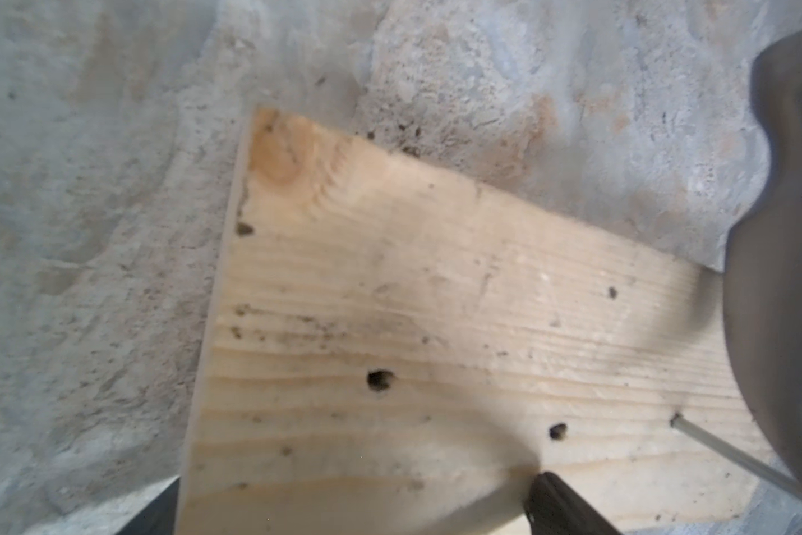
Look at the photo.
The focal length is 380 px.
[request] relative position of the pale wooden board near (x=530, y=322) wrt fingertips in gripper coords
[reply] right: 1.5 inches / up: 1.6 inches / forward: 0.4 inches
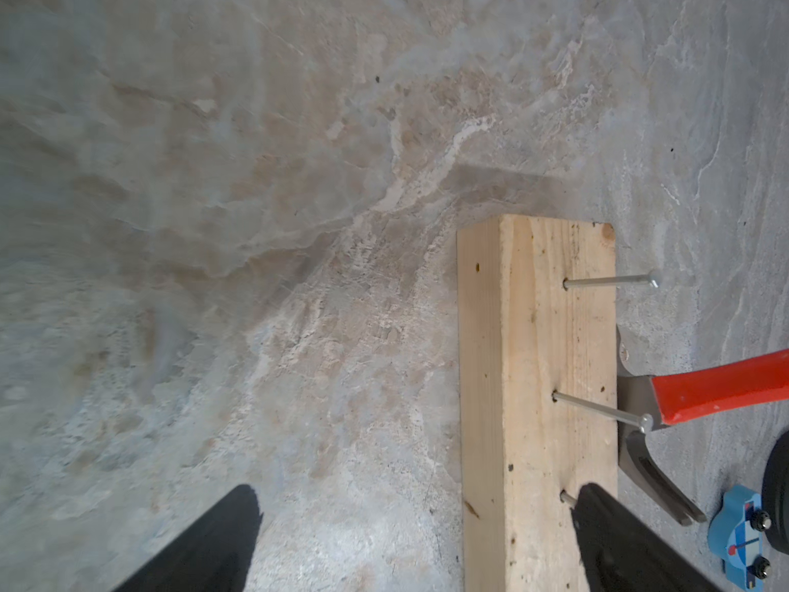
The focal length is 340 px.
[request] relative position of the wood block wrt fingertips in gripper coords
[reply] right: 2.3 inches / up: 0.0 inches / forward: 3.1 inches
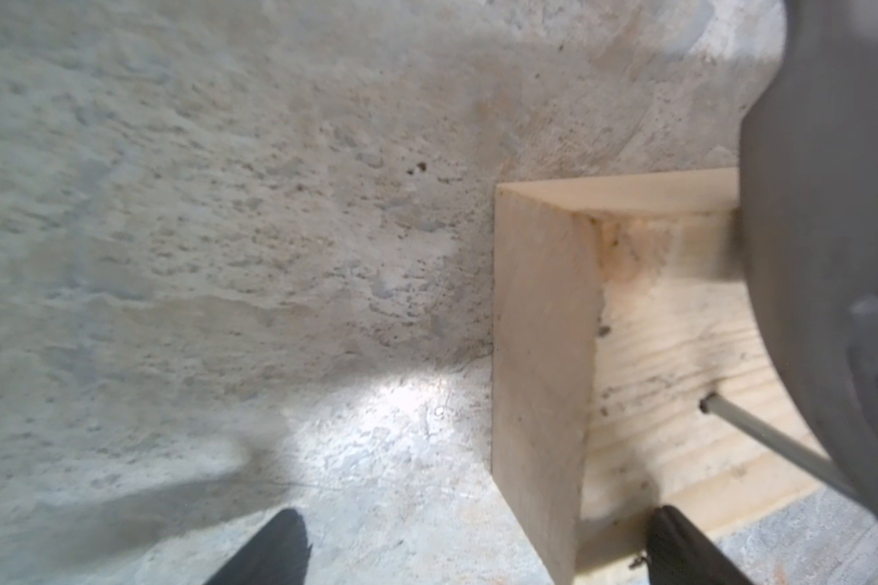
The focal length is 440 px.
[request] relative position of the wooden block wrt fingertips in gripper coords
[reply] right: 0.9 inches / up: 1.9 inches / back: 0.1 inches
